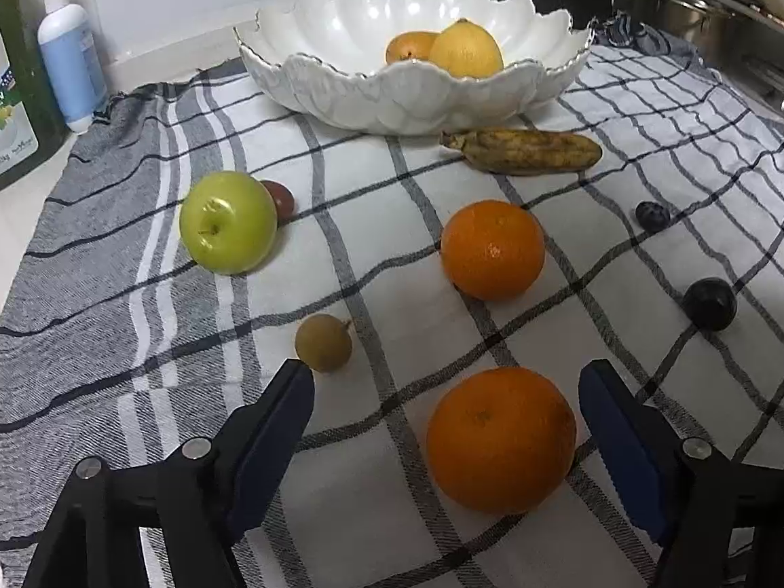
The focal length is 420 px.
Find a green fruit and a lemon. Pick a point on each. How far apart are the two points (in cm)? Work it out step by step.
Green fruit: at (324, 345), depth ≈ 14.9 cm
Lemon: at (463, 48), depth ≈ 28.0 cm
Gap across the image ≈ 19.4 cm
Depth gap = 28.0 − 14.9 = 13.1 cm
Distance = √(gap across the image² + depth gap²) = √(19.4² + 13.1²) = 23.4 cm
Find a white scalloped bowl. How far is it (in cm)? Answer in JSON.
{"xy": [301, 42], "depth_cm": 34.2}
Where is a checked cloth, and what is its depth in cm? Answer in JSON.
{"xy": [124, 352], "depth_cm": 14.8}
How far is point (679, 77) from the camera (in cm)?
43.7
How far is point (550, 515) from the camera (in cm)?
12.2
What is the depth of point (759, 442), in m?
0.135
